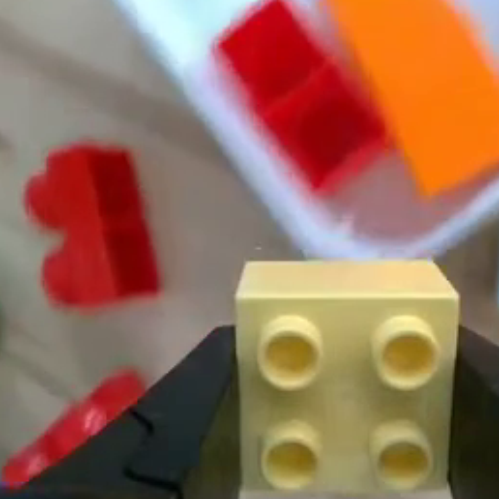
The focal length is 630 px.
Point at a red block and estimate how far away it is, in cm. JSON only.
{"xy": [84, 196], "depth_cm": 23.6}
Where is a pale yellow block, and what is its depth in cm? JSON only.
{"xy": [345, 323], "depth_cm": 8.9}
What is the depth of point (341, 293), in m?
0.089
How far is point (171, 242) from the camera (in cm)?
26.3
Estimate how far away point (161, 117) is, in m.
0.263
